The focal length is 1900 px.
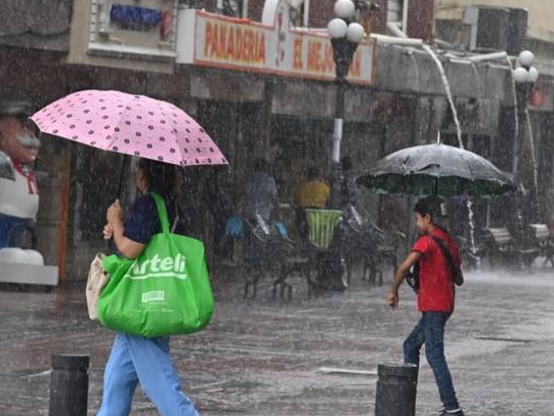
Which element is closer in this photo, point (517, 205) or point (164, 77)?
point (164, 77)

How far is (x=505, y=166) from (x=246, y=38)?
687 inches

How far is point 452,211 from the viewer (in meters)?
36.5

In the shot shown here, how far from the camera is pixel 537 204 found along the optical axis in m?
41.4

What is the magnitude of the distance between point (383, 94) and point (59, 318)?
16896 millimetres

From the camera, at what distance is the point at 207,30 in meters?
25.4

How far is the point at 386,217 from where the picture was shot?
33.7 metres

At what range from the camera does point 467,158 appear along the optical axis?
15874 mm

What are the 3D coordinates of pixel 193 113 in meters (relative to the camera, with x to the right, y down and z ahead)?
(-1.31, -1.48, 29.79)

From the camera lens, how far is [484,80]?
35944 mm

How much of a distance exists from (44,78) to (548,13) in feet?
81.3

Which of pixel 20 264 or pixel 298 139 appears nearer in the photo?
pixel 20 264

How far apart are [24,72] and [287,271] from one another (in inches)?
166

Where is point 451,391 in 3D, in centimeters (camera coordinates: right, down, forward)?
(122, 129, 1334)

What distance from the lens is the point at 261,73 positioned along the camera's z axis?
89.4ft

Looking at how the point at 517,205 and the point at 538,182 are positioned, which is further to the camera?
the point at 538,182

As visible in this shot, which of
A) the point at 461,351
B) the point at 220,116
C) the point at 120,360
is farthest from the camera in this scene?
the point at 220,116

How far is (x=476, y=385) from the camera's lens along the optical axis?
15983 mm

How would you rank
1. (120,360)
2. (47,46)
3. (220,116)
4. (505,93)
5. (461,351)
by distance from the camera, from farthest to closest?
1. (505,93)
2. (220,116)
3. (47,46)
4. (461,351)
5. (120,360)

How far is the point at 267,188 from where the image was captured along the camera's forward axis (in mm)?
28881

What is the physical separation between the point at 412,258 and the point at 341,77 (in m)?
13.3

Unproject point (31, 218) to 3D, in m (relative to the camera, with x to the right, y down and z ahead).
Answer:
(-3.04, 0.13, 23.69)

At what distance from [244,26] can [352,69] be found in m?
3.87
